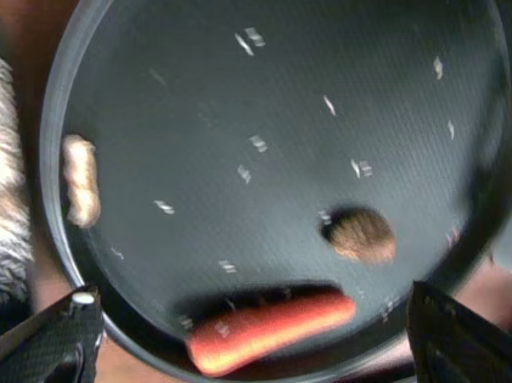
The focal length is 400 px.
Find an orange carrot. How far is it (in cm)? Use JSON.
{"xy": [236, 338], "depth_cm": 25.9}
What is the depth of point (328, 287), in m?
0.313
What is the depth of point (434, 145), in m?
0.305
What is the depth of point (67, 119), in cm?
20.2
